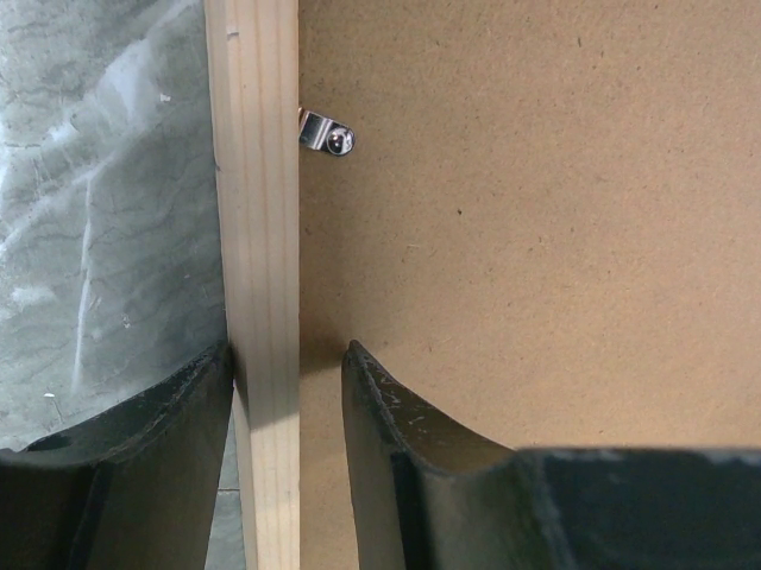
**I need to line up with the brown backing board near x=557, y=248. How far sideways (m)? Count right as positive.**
0.093

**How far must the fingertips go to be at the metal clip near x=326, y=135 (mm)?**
60

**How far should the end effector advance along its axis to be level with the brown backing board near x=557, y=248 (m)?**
0.043

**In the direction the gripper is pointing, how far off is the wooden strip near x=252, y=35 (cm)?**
2.6

